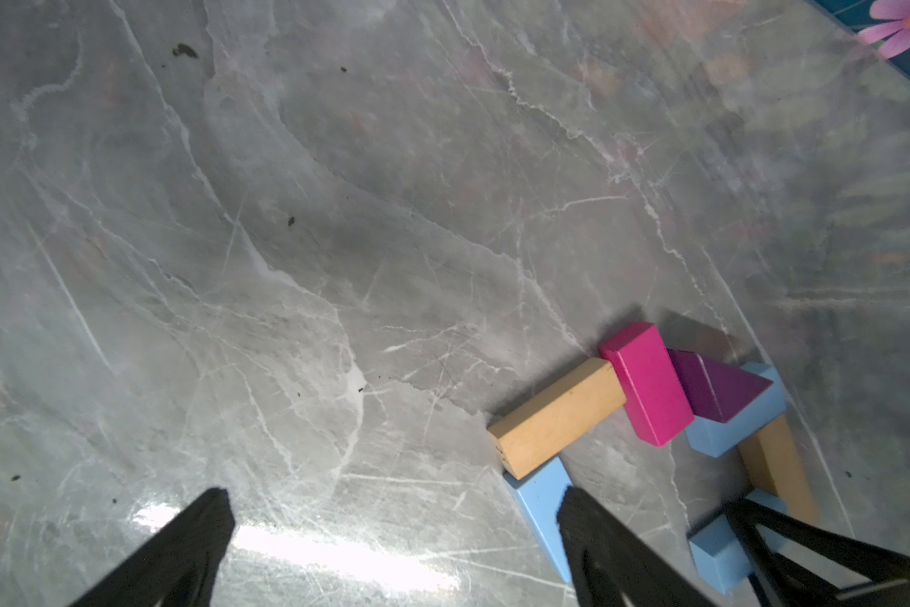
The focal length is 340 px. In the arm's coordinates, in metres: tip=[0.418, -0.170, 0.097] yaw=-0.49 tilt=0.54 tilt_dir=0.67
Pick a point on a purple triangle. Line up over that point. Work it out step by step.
Purple triangle: pixel (720, 386)
Where the gripper would land: (368, 420)
Error right in the image ≈ 0.186 m
Error up in the image ≈ 0.013 m
Image right, in the arm's axes = (cos(yaw), sin(yaw)) = (cos(-0.49), sin(-0.49)) = (0.882, -0.471)
Image up, in the arm's axes = (-sin(yaw), cos(yaw)) = (0.471, 0.882)
Move = error right · image right + error up · image up = 0.186 · (0.882, -0.471) + 0.013 · (0.471, 0.882) = (0.170, -0.076) m
Goal = tip + move = (0.418, -0.170) + (0.170, -0.076) = (0.588, -0.246) m
Length of the move = √(0.170² + (-0.076)²) = 0.186 m
Lined up already (within 0.02 m)? 0.186 ≥ 0.02, so no
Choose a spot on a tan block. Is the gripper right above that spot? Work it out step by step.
Tan block: pixel (583, 396)
Where the gripper would land: (368, 420)
Error right in the image ≈ 0.113 m
Error up in the image ≈ 0.008 m
Image right, in the arm's axes = (cos(yaw), sin(yaw)) = (cos(-0.49), sin(-0.49)) = (0.882, -0.471)
Image up, in the arm's axes = (-sin(yaw), cos(yaw)) = (0.471, 0.882)
Move = error right · image right + error up · image up = 0.113 · (0.882, -0.471) + 0.008 · (0.471, 0.882) = (0.103, -0.046) m
Goal = tip + move = (0.418, -0.170) + (0.103, -0.046) = (0.521, -0.216) m
Length of the move = √(0.103² + (-0.046)²) = 0.113 m
Lined up (within 0.02 m)? 0.113 ≥ 0.02, so no
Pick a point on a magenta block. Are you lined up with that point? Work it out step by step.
Magenta block: pixel (658, 409)
Where the gripper would land: (368, 420)
Error right in the image ≈ 0.162 m
Error up in the image ≈ -0.001 m
Image right, in the arm's axes = (cos(yaw), sin(yaw)) = (cos(-0.49), sin(-0.49)) = (0.882, -0.471)
Image up, in the arm's axes = (-sin(yaw), cos(yaw)) = (0.471, 0.882)
Move = error right · image right + error up · image up = 0.162 · (0.882, -0.471) + (-0.001) · (0.471, 0.882) = (0.142, -0.077) m
Goal = tip + move = (0.418, -0.170) + (0.142, -0.077) = (0.560, -0.247) m
Length of the move = √(0.142² + (-0.077)²) = 0.162 m
Lined up (within 0.02 m)? 0.162 ≥ 0.02, so no
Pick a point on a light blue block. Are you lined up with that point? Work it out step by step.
Light blue block: pixel (538, 491)
Where the gripper would land: (368, 420)
Error right in the image ≈ 0.087 m
Error up in the image ≈ -0.036 m
Image right, in the arm's axes = (cos(yaw), sin(yaw)) = (cos(-0.49), sin(-0.49)) = (0.882, -0.471)
Image up, in the arm's axes = (-sin(yaw), cos(yaw)) = (0.471, 0.882)
Move = error right · image right + error up · image up = 0.087 · (0.882, -0.471) + (-0.036) · (0.471, 0.882) = (0.060, -0.073) m
Goal = tip + move = (0.418, -0.170) + (0.060, -0.073) = (0.478, -0.243) m
Length of the move = √(0.060² + (-0.073)²) = 0.094 m
Lined up (within 0.02 m)? 0.094 ≥ 0.02, so no
